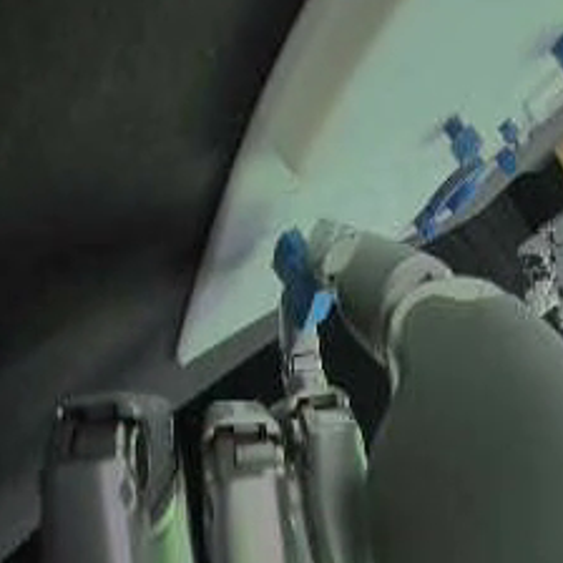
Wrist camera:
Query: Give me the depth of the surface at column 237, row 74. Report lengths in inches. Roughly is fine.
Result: 3 in
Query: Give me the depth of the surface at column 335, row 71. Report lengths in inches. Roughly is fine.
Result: 3 in
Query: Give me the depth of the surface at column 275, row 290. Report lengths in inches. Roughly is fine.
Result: 8 in
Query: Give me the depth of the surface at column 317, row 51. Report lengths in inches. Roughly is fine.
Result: 3 in
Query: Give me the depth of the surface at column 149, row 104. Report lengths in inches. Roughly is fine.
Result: 3 in
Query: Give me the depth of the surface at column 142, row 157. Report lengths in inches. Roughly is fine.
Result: 3 in
